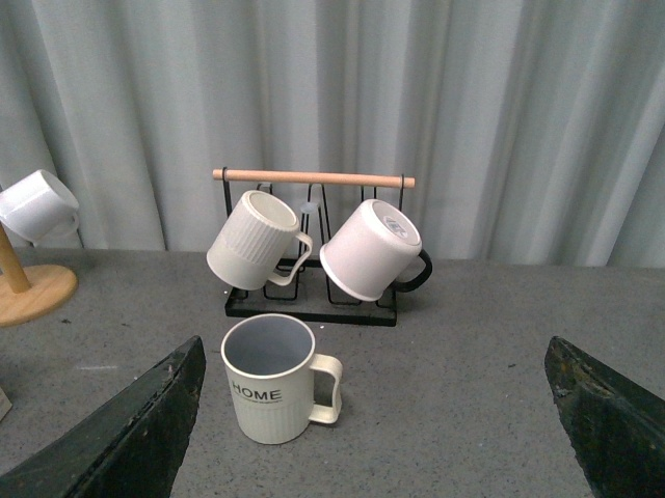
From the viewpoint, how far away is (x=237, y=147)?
0.61m

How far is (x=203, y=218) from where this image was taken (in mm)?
679

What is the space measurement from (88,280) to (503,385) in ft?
1.94

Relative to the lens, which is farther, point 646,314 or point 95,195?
point 95,195

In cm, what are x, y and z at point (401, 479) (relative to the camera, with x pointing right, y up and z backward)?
(6.0, -19.9, -36.1)

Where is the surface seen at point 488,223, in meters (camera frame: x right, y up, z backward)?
(0.261, 0.051, -0.693)

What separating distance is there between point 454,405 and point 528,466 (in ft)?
0.28

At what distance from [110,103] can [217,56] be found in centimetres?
16.5

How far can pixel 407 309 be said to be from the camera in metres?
0.57

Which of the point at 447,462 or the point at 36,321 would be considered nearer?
the point at 447,462

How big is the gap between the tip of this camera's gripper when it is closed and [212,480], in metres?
0.33

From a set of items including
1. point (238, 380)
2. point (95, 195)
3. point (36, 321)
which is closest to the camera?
point (238, 380)

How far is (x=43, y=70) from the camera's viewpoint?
0.56 m

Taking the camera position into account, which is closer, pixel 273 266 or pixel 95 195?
pixel 273 266

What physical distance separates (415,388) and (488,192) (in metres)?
0.34

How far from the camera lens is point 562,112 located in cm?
58.0

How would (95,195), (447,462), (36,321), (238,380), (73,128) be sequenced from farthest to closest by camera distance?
(95,195)
(73,128)
(36,321)
(447,462)
(238,380)

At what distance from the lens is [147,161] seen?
63.9cm

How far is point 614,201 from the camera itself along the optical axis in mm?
630

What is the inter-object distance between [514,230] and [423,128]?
24.0 centimetres

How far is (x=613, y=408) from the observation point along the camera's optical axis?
0.08 m

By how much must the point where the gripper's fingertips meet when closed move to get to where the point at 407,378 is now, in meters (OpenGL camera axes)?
(0.076, -0.117, -0.364)

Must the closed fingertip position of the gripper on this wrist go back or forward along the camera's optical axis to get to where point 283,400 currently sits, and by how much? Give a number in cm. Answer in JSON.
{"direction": "forward", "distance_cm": 25.6}

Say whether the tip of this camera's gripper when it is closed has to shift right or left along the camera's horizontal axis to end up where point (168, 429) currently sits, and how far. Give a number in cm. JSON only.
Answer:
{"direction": "left", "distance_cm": 4.0}

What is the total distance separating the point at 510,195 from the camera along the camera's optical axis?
0.68m

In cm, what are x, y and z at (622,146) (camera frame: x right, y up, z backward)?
(42.3, 15.7, -59.8)

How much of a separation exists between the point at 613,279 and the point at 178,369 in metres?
0.74
